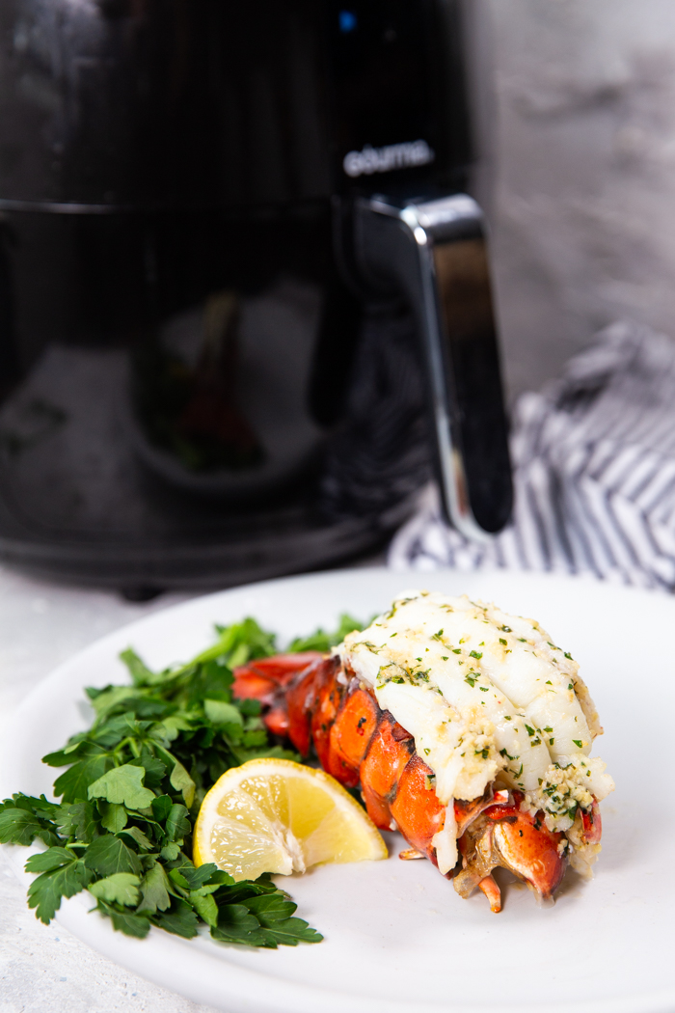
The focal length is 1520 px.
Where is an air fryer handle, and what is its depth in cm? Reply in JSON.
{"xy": [448, 342], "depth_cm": 58.2}
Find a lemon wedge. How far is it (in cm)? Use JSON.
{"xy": [282, 822], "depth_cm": 48.4}
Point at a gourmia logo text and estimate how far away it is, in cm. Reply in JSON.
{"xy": [387, 158], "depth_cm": 60.9}
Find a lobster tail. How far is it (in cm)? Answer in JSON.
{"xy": [400, 774], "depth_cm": 48.0}
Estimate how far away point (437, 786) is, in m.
0.459
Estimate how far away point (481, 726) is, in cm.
45.7
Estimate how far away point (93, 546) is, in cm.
63.7
